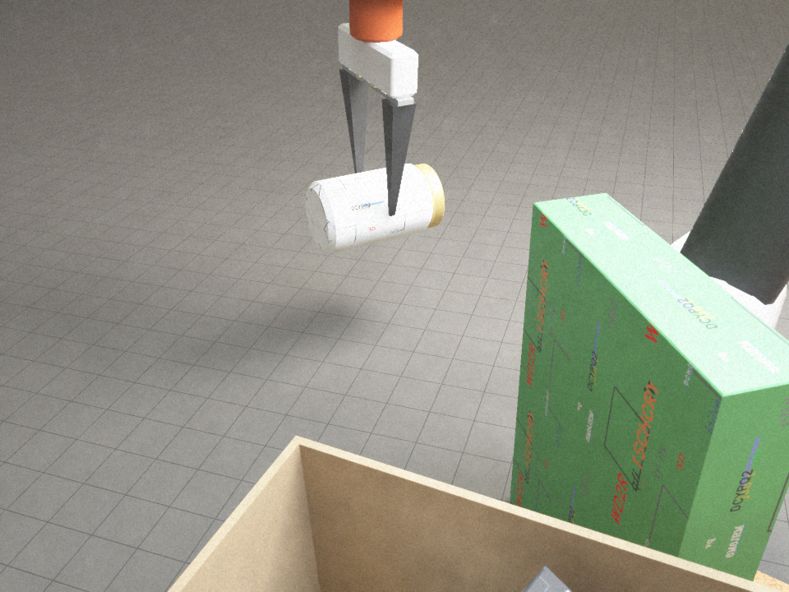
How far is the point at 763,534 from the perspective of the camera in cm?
37.1

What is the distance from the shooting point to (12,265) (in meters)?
1.046

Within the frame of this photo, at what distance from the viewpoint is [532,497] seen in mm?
575

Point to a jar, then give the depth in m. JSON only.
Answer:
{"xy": [366, 208], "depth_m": 0.712}

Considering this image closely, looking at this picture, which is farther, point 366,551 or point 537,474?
point 537,474

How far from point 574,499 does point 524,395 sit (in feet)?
0.310

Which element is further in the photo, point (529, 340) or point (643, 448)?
point (529, 340)

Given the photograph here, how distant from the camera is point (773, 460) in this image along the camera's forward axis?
0.339m

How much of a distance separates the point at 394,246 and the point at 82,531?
0.588m

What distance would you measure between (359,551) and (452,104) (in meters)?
1.373

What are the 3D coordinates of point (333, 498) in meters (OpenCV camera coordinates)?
(-0.035, 0.117, 0.405)

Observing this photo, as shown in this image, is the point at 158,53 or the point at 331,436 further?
the point at 158,53

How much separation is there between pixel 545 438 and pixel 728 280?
18.6cm

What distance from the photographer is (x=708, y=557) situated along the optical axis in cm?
37.1

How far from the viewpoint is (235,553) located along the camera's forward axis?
0.354 meters

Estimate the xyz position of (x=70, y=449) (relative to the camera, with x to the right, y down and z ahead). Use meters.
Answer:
(-0.328, 0.155, 0.710)

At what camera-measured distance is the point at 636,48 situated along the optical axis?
80.71 inches

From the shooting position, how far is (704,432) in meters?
0.323
